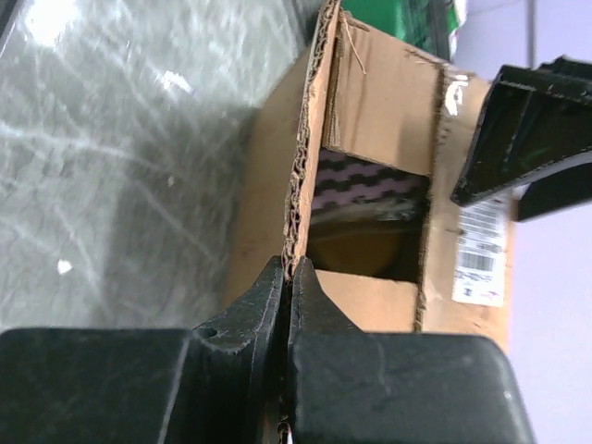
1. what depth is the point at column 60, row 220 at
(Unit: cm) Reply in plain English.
Measured from the camera, the point at column 60, row 220 is 25 cm away.
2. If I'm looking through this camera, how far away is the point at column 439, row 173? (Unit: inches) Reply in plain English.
The depth of the point at column 439, row 173 is 10 in.
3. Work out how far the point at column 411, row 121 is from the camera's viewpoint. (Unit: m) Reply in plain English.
Relative to the camera, the point at column 411, row 121 sits at a depth of 0.25 m.
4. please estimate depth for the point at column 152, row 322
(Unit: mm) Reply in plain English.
The z-distance from the camera to the point at column 152, row 322 is 307 mm.
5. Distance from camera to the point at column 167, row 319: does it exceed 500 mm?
no
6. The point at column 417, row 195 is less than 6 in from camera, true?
no
